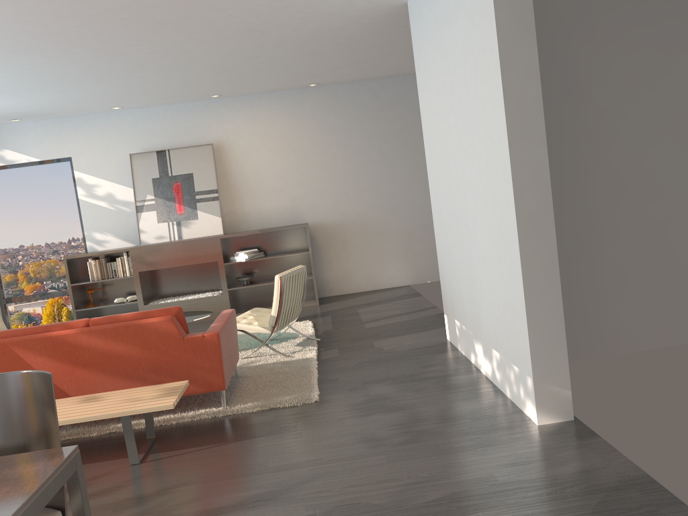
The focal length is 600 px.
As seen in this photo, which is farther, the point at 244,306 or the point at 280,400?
the point at 244,306

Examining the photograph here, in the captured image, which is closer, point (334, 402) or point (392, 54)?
point (334, 402)

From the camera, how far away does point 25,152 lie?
28.5ft

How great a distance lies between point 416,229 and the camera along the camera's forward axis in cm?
913

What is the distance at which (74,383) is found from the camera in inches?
167

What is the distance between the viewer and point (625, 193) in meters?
4.47

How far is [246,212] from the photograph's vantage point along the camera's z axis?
8.95m

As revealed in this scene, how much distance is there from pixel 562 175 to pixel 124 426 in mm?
3477

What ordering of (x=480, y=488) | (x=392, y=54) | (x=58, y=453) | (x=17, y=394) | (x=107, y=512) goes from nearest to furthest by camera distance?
(x=58, y=453), (x=17, y=394), (x=480, y=488), (x=107, y=512), (x=392, y=54)

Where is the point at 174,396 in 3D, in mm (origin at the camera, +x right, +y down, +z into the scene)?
(-1080, 912, 3792)

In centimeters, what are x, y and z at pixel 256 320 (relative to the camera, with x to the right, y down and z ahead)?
(-87, 67, 595)

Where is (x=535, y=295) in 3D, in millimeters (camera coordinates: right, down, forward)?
(1096, 247, 3416)

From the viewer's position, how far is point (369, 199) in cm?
905

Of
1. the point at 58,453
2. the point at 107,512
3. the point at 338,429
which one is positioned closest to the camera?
the point at 58,453

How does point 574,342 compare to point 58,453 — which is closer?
point 58,453

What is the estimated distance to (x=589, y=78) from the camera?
4383 mm

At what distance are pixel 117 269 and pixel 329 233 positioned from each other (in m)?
3.09

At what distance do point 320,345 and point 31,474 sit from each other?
4.24m

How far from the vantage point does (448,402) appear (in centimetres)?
403

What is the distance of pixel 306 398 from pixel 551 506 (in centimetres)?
218

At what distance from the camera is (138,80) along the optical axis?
706 centimetres

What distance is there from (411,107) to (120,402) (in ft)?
21.4

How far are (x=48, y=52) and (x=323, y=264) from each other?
478 centimetres
